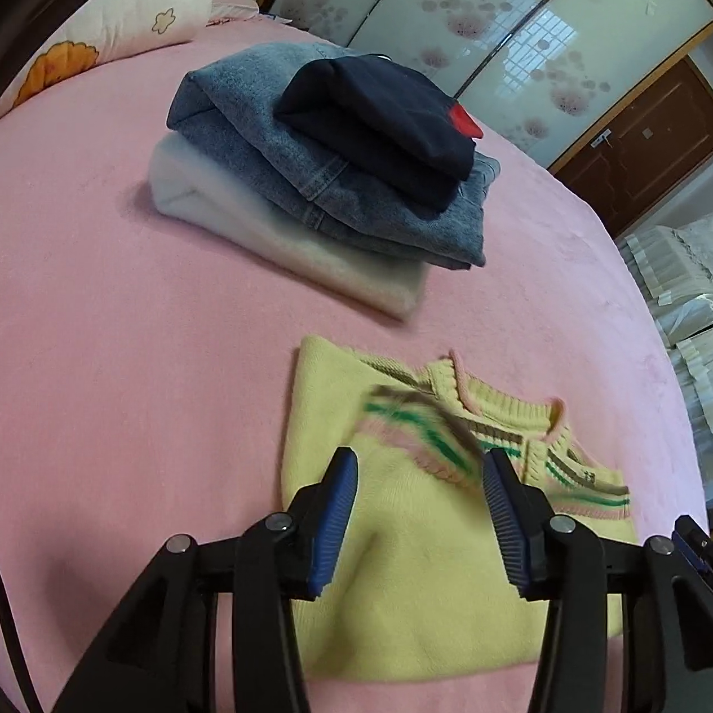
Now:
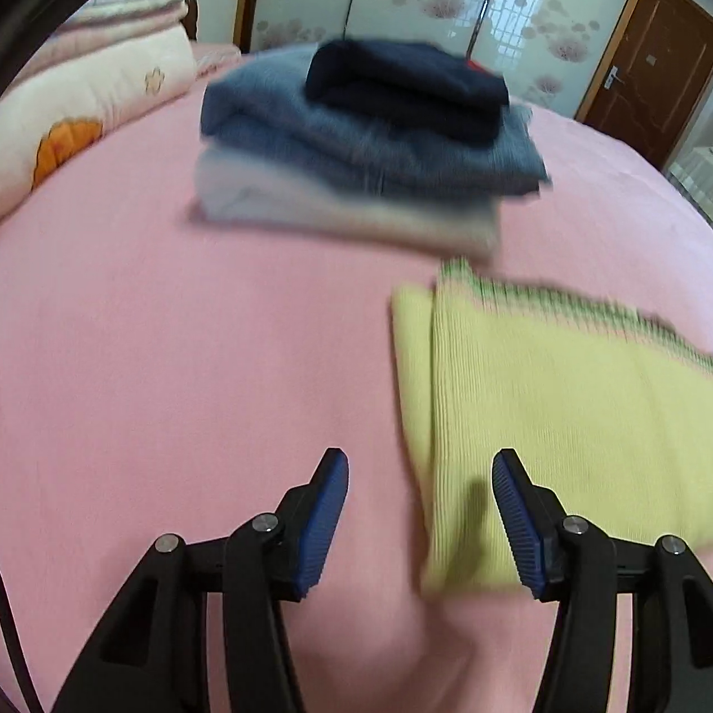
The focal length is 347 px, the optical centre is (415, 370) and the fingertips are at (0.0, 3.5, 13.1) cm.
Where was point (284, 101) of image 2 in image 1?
[253, 112]
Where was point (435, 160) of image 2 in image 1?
[378, 214]
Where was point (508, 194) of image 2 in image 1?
[439, 264]
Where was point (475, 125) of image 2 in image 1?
[429, 189]
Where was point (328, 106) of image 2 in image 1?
[292, 129]
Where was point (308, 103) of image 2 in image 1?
[274, 121]
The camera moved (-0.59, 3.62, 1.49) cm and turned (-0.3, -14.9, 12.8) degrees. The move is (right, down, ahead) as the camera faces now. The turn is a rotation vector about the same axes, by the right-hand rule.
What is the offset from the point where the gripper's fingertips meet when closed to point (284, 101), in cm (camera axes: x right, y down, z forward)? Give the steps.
Match in image 1: (253, 112)
Lens distortion: too large to triangulate
Depth ≈ 16.6 cm
Right of the camera ≈ -8.7 cm
Down from the camera ≈ -17.8 cm
Offset = (right, down, depth) − fingertips = (-8.7, -17.8, 16.6) − (0.0, 3.5, 13.1) = (-8.7, -21.3, 3.5) cm
If I closed now, would that point be between the fingertips? no
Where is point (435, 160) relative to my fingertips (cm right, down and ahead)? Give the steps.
Match in image 1: (378, 214)
Lens distortion: too large to triangulate
Depth ≈ 20.5 cm
Right of the camera ≈ 1.4 cm
Down from the camera ≈ -14.3 cm
Offset = (right, down, depth) − fingertips = (1.4, -14.3, 20.5) − (0.0, 3.5, 13.1) = (1.4, -17.8, 7.4) cm
If I closed now, would that point be between the fingertips? no
